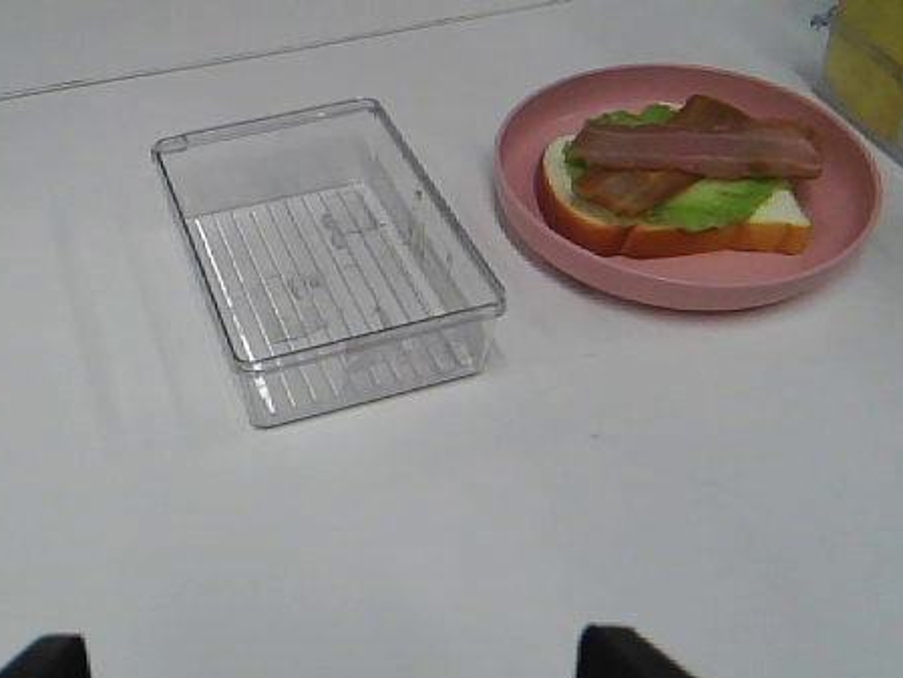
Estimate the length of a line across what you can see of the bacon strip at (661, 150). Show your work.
True size ≈ 13.5 cm
Edges: (574, 151), (817, 149)
Size in pixels = √((817 − 574)² + (151 − 149)²) = 243 px
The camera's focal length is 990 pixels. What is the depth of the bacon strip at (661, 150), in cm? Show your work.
Distance from the camera = focal length × true size / size in pixels = 990 × 13.5 / 243 = 55.0 cm
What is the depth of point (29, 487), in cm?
45.6
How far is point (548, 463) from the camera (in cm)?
46.0
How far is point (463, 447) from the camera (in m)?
0.467
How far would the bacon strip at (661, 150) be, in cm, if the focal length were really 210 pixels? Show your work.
Distance from the camera = focal length × true size / size in pixels = 210 × 13.5 / 243 = 11.7 cm
